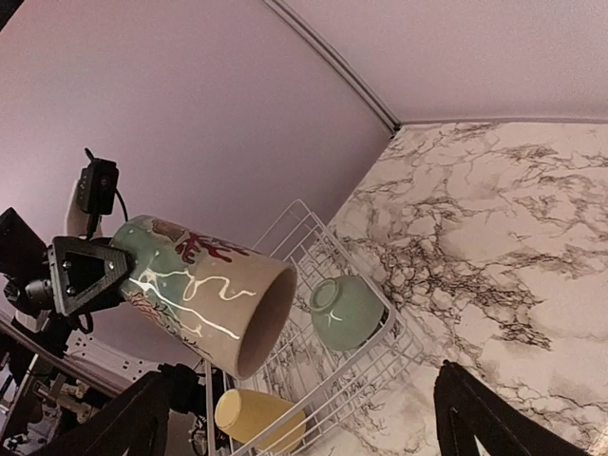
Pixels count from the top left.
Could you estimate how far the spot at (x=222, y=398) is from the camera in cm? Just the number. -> 37.9
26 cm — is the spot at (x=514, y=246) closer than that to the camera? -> nope
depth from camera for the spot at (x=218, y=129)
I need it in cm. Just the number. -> 69.3
